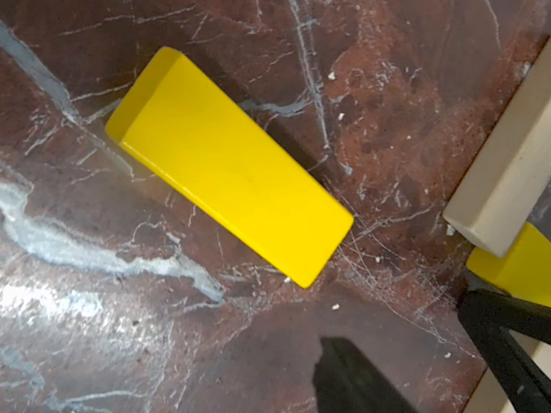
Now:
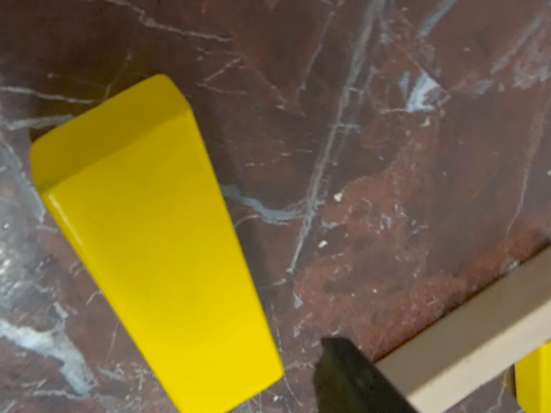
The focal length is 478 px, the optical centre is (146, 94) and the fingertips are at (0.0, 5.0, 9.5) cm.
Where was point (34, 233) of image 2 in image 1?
[132, 185]
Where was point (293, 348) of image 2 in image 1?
[366, 209]
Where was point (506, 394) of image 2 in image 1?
out of view
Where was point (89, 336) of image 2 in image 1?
[201, 251]
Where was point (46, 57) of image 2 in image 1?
[90, 69]
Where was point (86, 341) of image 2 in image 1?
[202, 256]
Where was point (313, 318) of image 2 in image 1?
[369, 178]
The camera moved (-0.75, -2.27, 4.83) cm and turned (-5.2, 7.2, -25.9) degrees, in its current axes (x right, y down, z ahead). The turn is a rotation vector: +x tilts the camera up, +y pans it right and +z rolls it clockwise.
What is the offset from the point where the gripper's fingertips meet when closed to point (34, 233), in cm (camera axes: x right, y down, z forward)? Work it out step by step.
Same point in image 1: (132, 185)
Lens distortion: small
Corrected for the turn = (132, 185) rotated by (5.2, -7.2, 25.9) degrees = (45, 115)
Disparity in y = 115 − 233 = -118 px
Pixels from centre = 115 − 94 = 21 px
Depth = (focal length × move down − pixels from centre × move ahead) / disparity = (478 × (-2.27) − 21 × 4.83) / (-118) = (-1085.06 − 101.43) / (-118) = -1186.49 / (-118) = 10.1 cm
Right of the camera = (x − centre x) × depth / focal length = (34 − 146) × 10.1 / 478 = -2.4 cm
Down from the camera = (y − centre y) × depth / focal length = (233 − 94) × 10.1 / 478 = 2.9 cm
From the fingertips = (right, down, depth) − fingertips = (-2.4, 2.9, 10.1) − (0.0, 5.0, 9.5) = (-2.4, -2.1, 0.6) cm
Between the fingers? no
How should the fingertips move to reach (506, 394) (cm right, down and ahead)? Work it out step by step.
Same point in image 1: out of view, so can't triangulate
Depth by eye ≈ 23.9 cm
Right of the camera ≈ 18.0 cm
Down from the camera ≈ 14.1 cm
From the fingertips = (right, down, depth) − fingertips = (18.0, 14.1, 23.9) − (0.0, 5.0, 9.5) = (18.0, 9.1, 14.4) cm
Between the fingers? no
